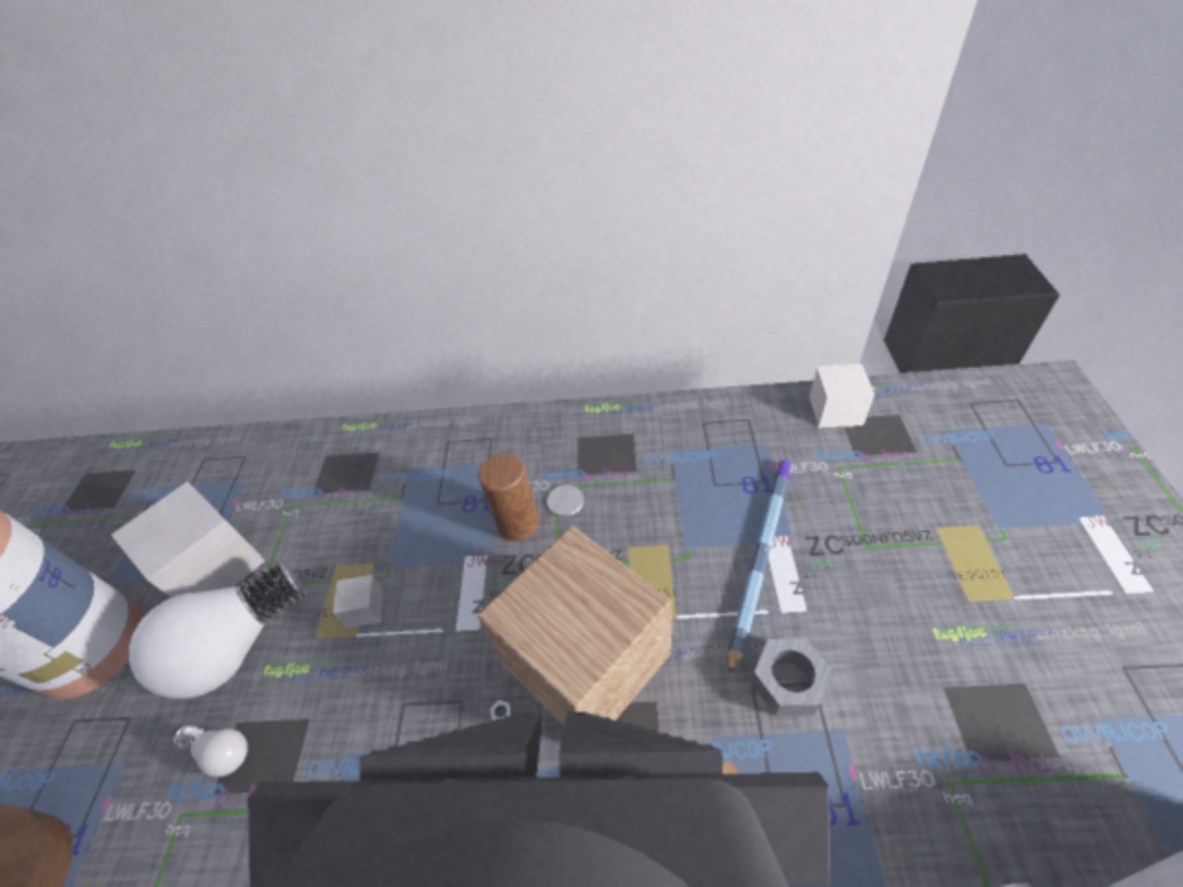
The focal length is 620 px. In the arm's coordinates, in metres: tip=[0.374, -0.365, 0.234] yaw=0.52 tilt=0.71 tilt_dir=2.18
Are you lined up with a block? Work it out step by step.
Block: pixel (579, 629)
Where the gripper would land if it went straight down: (598, 819)
Offset right in the picture: about -0.002 m
Offset up in the picture: about 0.063 m
Picture right, in the arm's axes = (cos(yaw), sin(yaw)) = (cos(0.52), sin(0.52)) = (0.868, 0.497)
Picture up, in the arm's axes = (-sin(yaw), cos(yaw)) = (-0.497, 0.868)
Move = offset right * picture right + offset up * picture up = -0.002 * (0.868, 0.497) + 0.063 * (-0.497, 0.868) = (-0.033, 0.054) m
New position = tip + move = (0.374, -0.365) + (-0.033, 0.054) = (0.341, -0.311) m
Length of the move = sqrt((-0.033)^2 + 0.054^2) = 0.063 m
Lined up (within 0.02 m)? 0.063 >= 0.02, so no
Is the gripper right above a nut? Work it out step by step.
Nut: pixel (801, 660)
Where the gripper would land if it went straight down: (598, 819)
Offset right in the picture: about 0.105 m
Offset up in the picture: about 0.064 m
Picture right, in the arm's axes = (cos(yaw), sin(yaw)) = (cos(0.52), sin(0.52)) = (0.868, 0.497)
Picture up, in the arm's axes = (-sin(yaw), cos(yaw)) = (-0.497, 0.868)
Move = offset right * picture right + offset up * picture up = 0.105 * (0.868, 0.497) + 0.064 * (-0.497, 0.868) = (0.059, 0.108) m
New position = tip + move = (0.374, -0.365) + (0.059, 0.108) = (0.433, -0.257) m
Length of the move = sqrt(0.059^2 + 0.108^2) = 0.123 m
Lined up (within 0.02 m)? 0.123 >= 0.02, so no
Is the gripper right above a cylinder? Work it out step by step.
Cylinder: pixel (509, 496)
Where the gripper would land if it went straight down: (598, 819)
Offset right in the picture: about -0.042 m
Offset up in the picture: about 0.151 m
Picture right, in the arm's axes = (cos(yaw), sin(yaw)) = (cos(0.52), sin(0.52)) = (0.868, 0.497)
Picture up, in the arm's axes = (-sin(yaw), cos(yaw)) = (-0.497, 0.868)
Move = offset right * picture right + offset up * picture up = -0.042 * (0.868, 0.497) + 0.151 * (-0.497, 0.868) = (-0.112, 0.110) m
New position = tip + move = (0.374, -0.365) + (-0.112, 0.110) = (0.262, -0.255) m
Length of the move = sqrt((-0.112)^2 + 0.110^2) = 0.157 m
Lined up (within 0.02 m)? 0.157 >= 0.02, so no
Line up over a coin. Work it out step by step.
Coin: pixel (564, 501)
Where the gripper would land if it went straight down: (598, 819)
Offset right in the picture: about -0.016 m
Offset up in the picture: about 0.177 m
Picture right, in the arm's axes = (cos(yaw), sin(yaw)) = (cos(0.52), sin(0.52)) = (0.868, 0.497)
Picture up, in the arm's axes = (-sin(yaw), cos(yaw)) = (-0.497, 0.868)
Move = offset right * picture right + offset up * picture up = -0.016 * (0.868, 0.497) + 0.177 * (-0.497, 0.868) = (-0.102, 0.146) m
New position = tip + move = (0.374, -0.365) + (-0.102, 0.146) = (0.272, -0.219) m
Length of the move = sqrt((-0.102)^2 + 0.146^2) = 0.178 m
Lined up before the move (within 0.02 m)? 0.178 >= 0.02, so no
